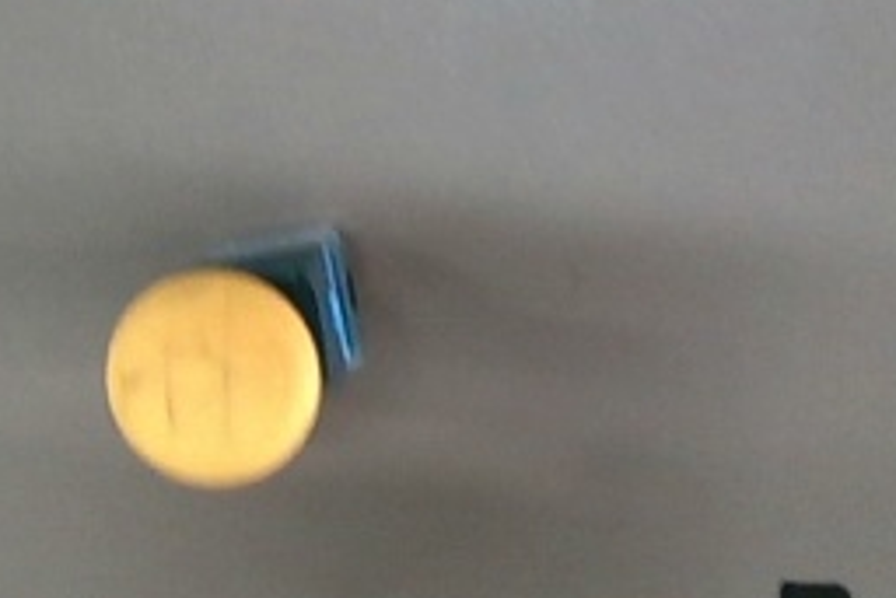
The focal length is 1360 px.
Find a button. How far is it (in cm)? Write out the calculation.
Position in the image: (218, 375)
Edge pixels: (215, 267), (215, 491)
Size in the image = 491 - 267 = 224 px
Actual size ≈ 4.1 cm
Depth = focal length · actual size / size in the image = 1360 · 4.1 / 224 = 24.9 cm
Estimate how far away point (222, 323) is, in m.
0.245
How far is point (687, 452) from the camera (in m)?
0.322
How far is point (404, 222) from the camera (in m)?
0.320
